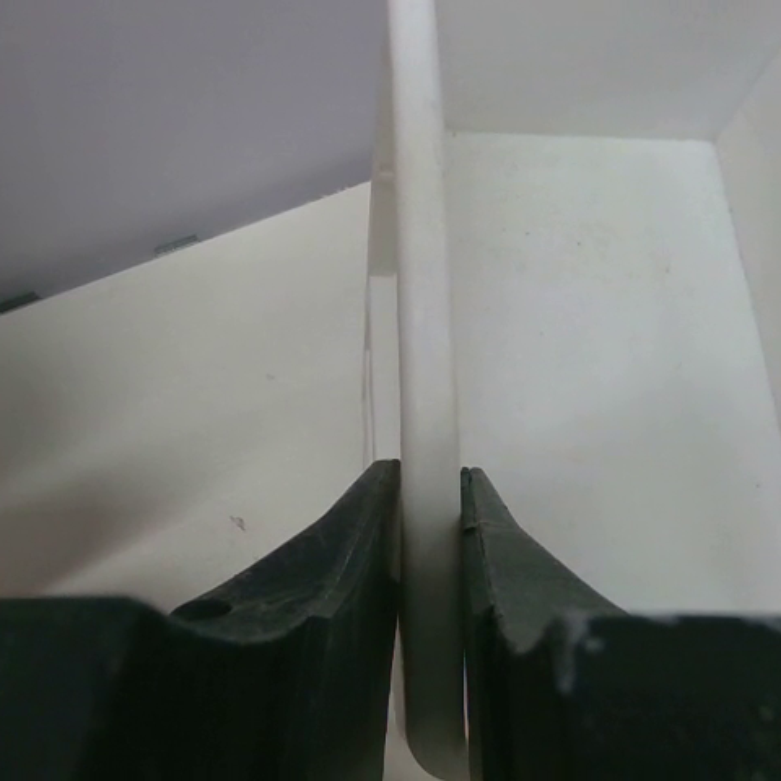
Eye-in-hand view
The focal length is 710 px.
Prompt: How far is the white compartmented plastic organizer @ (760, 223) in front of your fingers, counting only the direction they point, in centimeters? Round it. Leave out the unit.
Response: 7

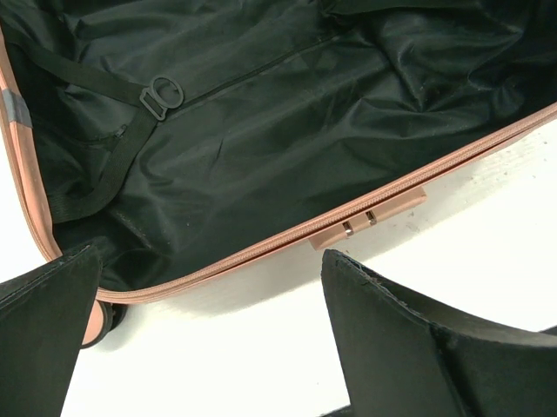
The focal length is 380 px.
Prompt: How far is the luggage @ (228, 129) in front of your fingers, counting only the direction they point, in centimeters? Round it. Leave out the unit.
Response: 21

